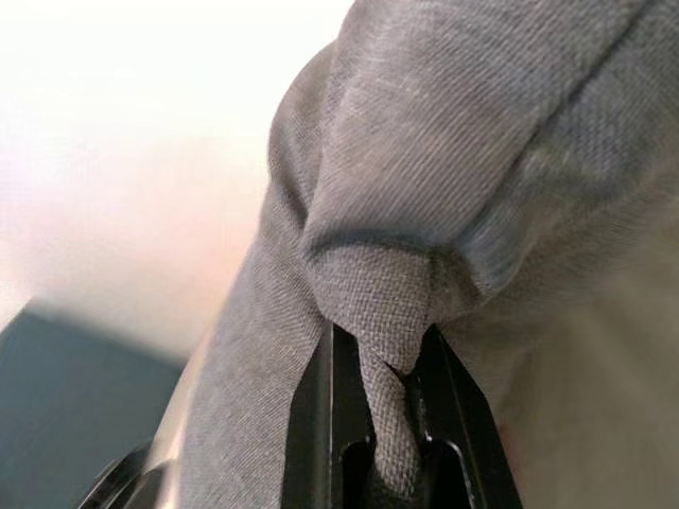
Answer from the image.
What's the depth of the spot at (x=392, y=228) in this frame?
About 0.069 m.
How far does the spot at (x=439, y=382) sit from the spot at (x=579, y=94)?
Roughly 0.048 m in a straight line.
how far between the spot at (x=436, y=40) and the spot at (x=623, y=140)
It comes to 0.031 m.
